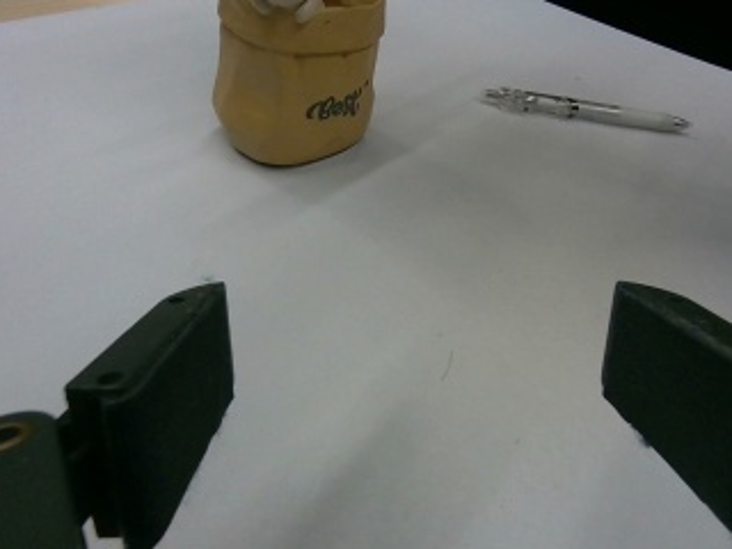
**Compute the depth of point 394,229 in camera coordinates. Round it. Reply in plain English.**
That's 24 cm.

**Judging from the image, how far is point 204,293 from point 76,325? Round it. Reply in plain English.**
I get 11 cm.

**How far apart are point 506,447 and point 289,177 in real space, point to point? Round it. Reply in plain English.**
Straight line: 17 cm.

